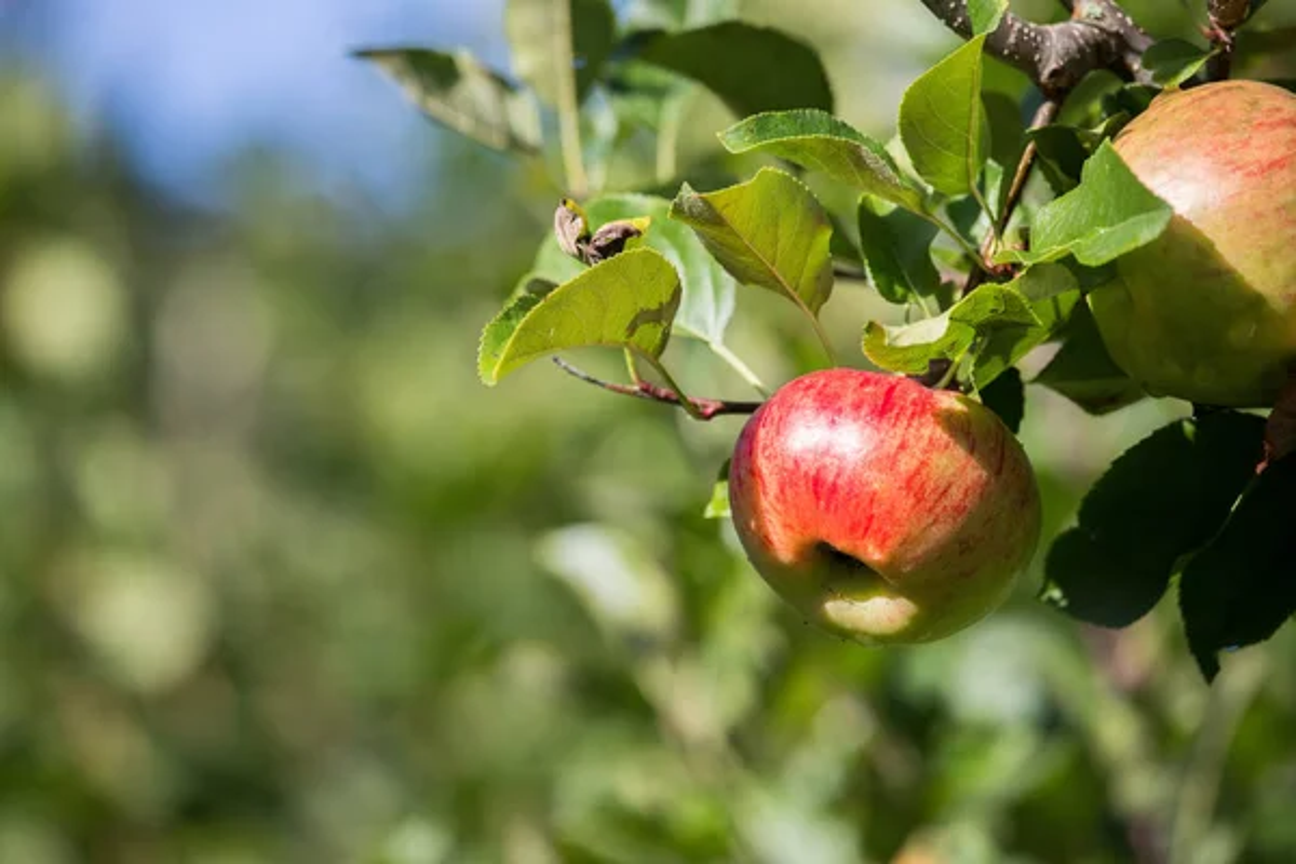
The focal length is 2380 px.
- Could you estimate how far the twig at (662, 394) is from the camera? Round it. Answer in a sentence.
- It's 0.59m away.
- Any idea how far the green leaf at (1152, 517) is from the twig at (662, 394)? Round it. Answer in a sentence.
- That's roughly 0.12m.
- I'd like to know the distance between the ripe apple at (884, 504) and the spot at (513, 340). Round it. Answer in a sentence.
- I'd say 0.09m.
- How far away from the viewer does the green leaf at (1152, 517) sit? Round it. Tell me briefly.
- 0.59m, roughly.
- Q: distance between the sunlit leaf at (586, 314) and the spot at (1256, 621)? Round it. Tell me briefly.
- Roughly 0.18m.
- Depth estimate for the ripe apple at (884, 504), please. Round it. Tell me briefly.
- Looks like 0.54m.
- What's the camera's distance to the sunlit leaf at (586, 314)? Round it. Answer in a sentence.
- It's about 0.54m away.
